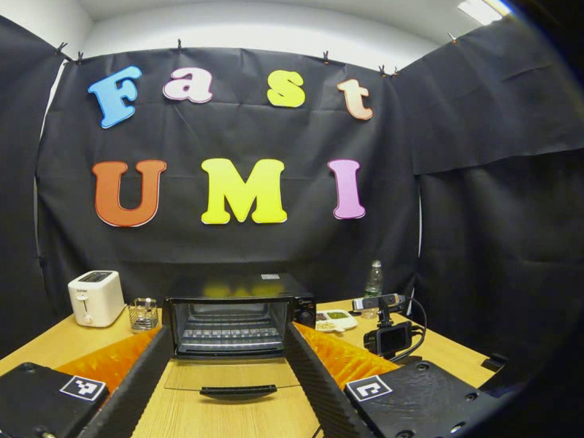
Question: Report the depth value at pixel (241, 47). Answer in a sentence.
Answer: Its depth is about 1.032 m.

Question: I'd like the distance from the camera to pixel (314, 136). Answer in a sentence.
Answer: That's 1.080 m.

Question: I need to know which is nearer the camera, pixel (294, 213) or pixel (189, 256). Answer in a sentence.
Answer: Pixel (189, 256) is closest.

Question: What is the distance between the camera and pixel (293, 50)? Tell me briefly.
Answer: Depth: 1.134 m.

Question: Which of these two is further from the camera: pixel (374, 126), pixel (248, 160)? Answer in a sentence.
Answer: That would be pixel (374, 126).

